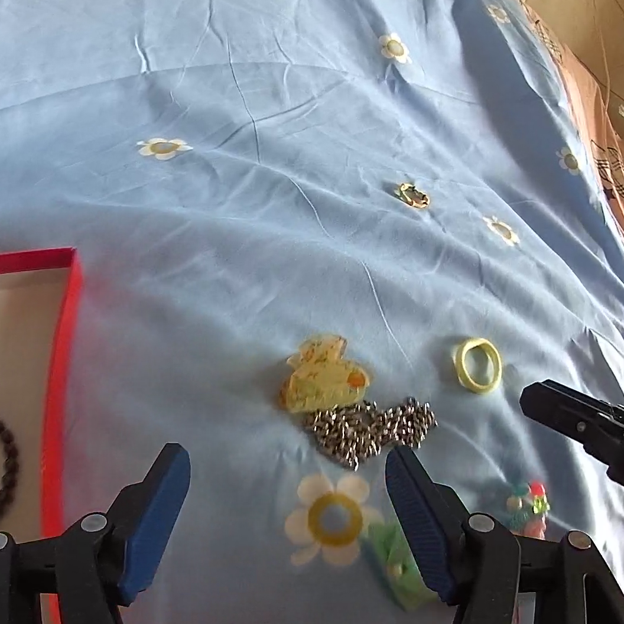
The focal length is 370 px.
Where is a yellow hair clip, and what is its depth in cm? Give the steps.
Position in the image: (321, 376)
Endpoints: (313, 336), (328, 408)
Size in pixels = sqrt((328 - 313)^2 + (408 - 336)^2) = 74 px
Actual size ≈ 3.5 cm
Distance = focal length * actual size / size in pixels = 370 * 3.5 / 74 = 17.5 cm
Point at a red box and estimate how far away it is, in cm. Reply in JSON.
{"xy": [65, 347], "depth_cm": 16.0}
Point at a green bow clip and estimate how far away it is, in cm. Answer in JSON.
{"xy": [398, 566], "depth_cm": 13.1}
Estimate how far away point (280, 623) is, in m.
0.121
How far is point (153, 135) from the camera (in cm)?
27.2
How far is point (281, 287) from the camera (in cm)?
20.8
